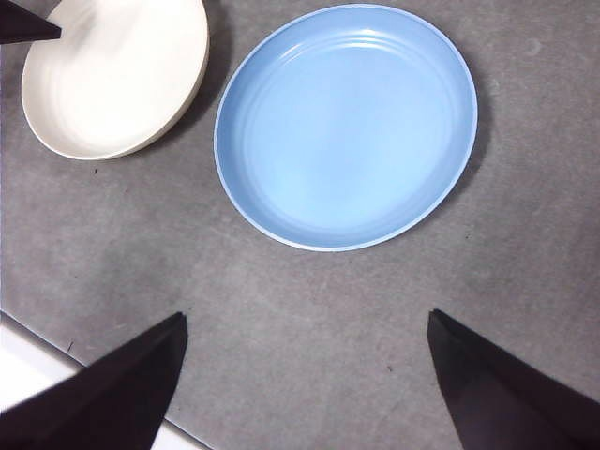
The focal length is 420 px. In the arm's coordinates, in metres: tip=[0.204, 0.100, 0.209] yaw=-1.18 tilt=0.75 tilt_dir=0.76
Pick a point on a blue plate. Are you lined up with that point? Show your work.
Blue plate: pixel (347, 126)
Where the gripper would land if it went straight down: (391, 348)
Offset right in the image ≈ -0.026 m
Offset up in the image ≈ 0.171 m
Image right, in the arm's axes = (cos(yaw), sin(yaw)) = (cos(-1.18), sin(-1.18)) = (0.381, -0.925)
Image up, in the arm's axes = (-sin(yaw), cos(yaw)) = (0.925, 0.381)
Move = offset right × image right + offset up × image up = -0.026 × (0.381, -0.925) + 0.171 × (0.925, 0.381) = (0.148, 0.089) m
New position = tip + move = (0.204, 0.100) + (0.148, 0.089) = (0.352, 0.189) m
Distance to move = √(0.148² + 0.089²) = 0.173 m
Lined up (within 0.02 m)? 0.173 ≥ 0.02, so no
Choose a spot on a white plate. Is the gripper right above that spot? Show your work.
White plate: pixel (107, 88)
Where the gripper would land if it went straight down: (391, 348)
Offset right in the image ≈ -0.258 m
Offset up in the image ≈ 0.240 m
Image right, in the arm's axes = (cos(yaw), sin(yaw)) = (cos(-1.18), sin(-1.18)) = (0.381, -0.925)
Image up, in the arm's axes = (-sin(yaw), cos(yaw)) = (0.925, 0.381)
Move = offset right × image right + offset up × image up = -0.258 × (0.381, -0.925) + 0.240 × (0.925, 0.381) = (0.124, 0.330) m
New position = tip + move = (0.204, 0.100) + (0.124, 0.330) = (0.328, 0.430) m
Distance to move = √(0.124² + 0.330²) = 0.353 m
Lined up (within 0.02 m)? 0.353 ≥ 0.02, so no
